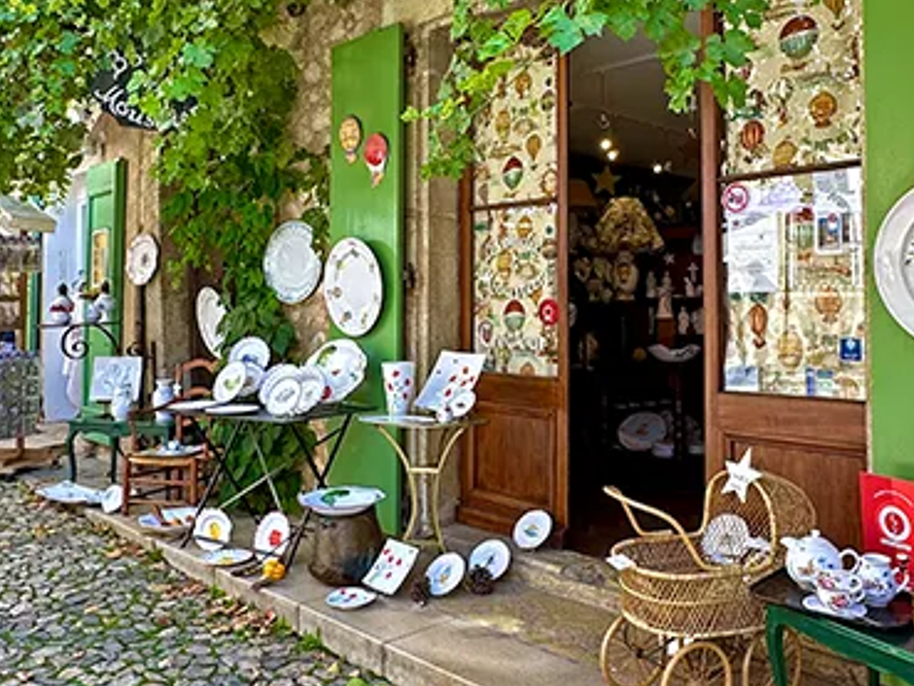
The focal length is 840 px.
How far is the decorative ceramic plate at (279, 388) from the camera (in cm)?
402.3
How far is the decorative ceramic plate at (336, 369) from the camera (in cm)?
430.1
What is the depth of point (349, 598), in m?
3.406
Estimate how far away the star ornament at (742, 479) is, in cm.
244.9
